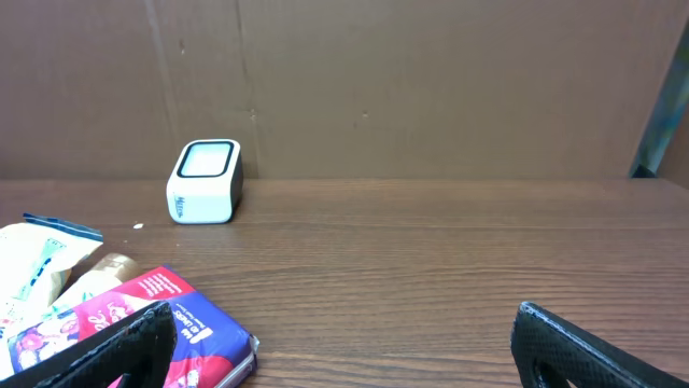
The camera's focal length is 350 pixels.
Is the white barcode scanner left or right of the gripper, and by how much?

left 19.3cm

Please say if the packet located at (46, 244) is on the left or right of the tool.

left

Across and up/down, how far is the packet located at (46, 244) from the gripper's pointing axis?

left 30.4cm; down 12.4cm

